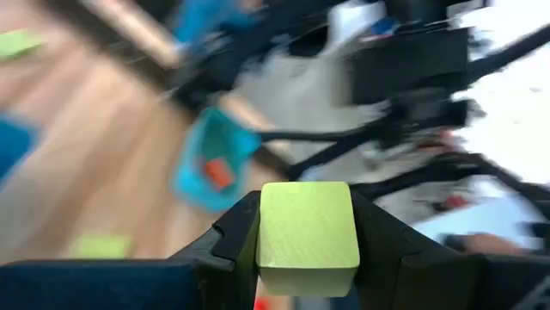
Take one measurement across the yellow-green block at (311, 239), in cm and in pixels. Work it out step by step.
True size ≈ 3.0 cm
Endpoints: (258, 239), (357, 239)
Size in the image = 357 − 258 = 99 px
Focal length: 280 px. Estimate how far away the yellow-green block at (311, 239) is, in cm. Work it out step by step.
Depth = focal length × true size ÷ size in the image = 280 × 3.0 ÷ 99 = 8.5 cm
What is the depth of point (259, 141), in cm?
72.8
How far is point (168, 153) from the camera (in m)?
0.536
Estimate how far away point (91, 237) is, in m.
0.368
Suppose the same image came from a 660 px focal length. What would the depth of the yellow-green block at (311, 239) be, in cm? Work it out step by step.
Depth = focal length × true size ÷ size in the image = 660 × 3.0 ÷ 99 = 20.0 cm
